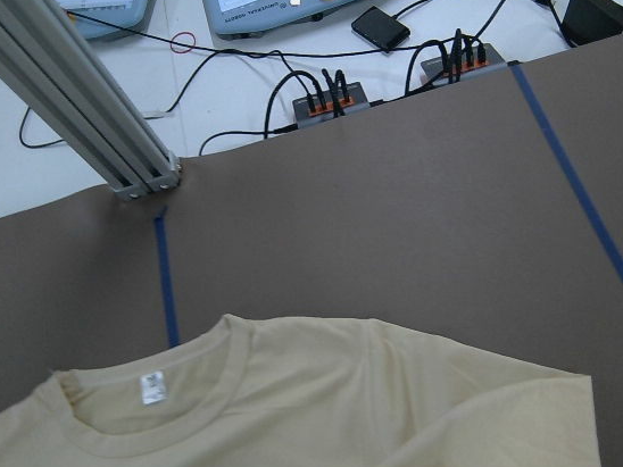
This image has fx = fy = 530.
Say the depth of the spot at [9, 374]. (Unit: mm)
502 mm.
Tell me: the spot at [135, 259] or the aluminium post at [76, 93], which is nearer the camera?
The aluminium post at [76, 93].
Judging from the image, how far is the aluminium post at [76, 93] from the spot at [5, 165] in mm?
418 mm.
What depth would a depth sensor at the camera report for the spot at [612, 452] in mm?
393 mm.
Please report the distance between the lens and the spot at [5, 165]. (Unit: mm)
750 mm.
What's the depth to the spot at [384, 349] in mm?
452 mm.
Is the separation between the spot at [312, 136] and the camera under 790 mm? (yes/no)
Yes.
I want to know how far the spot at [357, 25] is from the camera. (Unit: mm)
731 mm.
